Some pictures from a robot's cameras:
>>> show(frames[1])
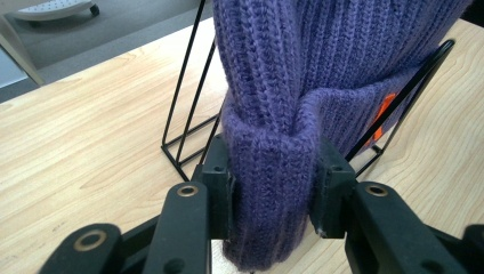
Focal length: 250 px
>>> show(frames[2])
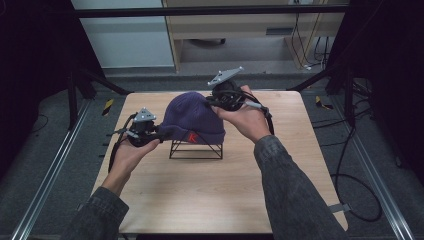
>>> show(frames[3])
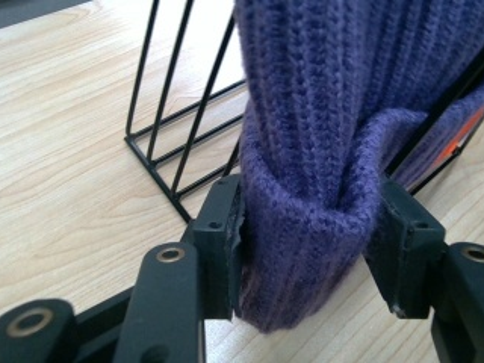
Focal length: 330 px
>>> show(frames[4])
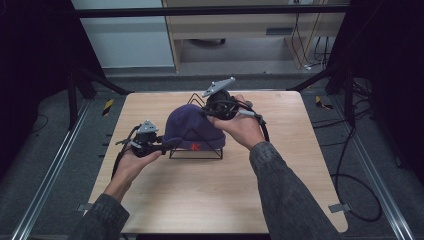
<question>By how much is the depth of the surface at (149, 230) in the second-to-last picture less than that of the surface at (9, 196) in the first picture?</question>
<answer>41 mm.</answer>
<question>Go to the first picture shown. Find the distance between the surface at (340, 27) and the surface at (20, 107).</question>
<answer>390 mm.</answer>
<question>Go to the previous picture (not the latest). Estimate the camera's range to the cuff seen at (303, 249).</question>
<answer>74 mm.</answer>
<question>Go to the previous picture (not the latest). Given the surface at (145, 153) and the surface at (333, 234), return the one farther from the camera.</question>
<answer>The surface at (145, 153).</answer>
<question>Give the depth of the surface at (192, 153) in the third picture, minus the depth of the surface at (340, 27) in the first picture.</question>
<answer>152 mm.</answer>
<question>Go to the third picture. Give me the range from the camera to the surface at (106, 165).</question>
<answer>231 mm.</answer>
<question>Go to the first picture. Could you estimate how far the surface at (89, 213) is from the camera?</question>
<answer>235 mm.</answer>
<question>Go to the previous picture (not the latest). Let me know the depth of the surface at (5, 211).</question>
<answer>212 mm.</answer>
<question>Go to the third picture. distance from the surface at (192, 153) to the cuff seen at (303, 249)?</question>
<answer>173 mm.</answer>
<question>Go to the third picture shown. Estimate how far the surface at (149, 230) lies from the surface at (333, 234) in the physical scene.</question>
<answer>155 mm.</answer>
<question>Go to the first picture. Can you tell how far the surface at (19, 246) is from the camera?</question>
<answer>218 mm.</answer>
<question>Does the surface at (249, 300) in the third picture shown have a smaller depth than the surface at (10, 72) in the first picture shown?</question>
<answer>Yes.</answer>
